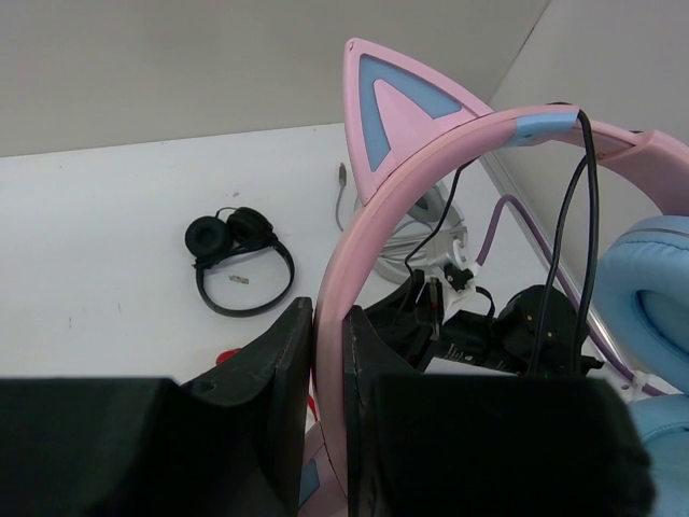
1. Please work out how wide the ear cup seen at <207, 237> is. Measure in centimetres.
6.6
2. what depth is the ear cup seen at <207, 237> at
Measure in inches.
25.5
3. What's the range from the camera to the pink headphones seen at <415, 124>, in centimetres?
13.4
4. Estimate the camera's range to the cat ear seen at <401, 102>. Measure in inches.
5.3
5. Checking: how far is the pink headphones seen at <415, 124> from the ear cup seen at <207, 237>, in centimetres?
56.3
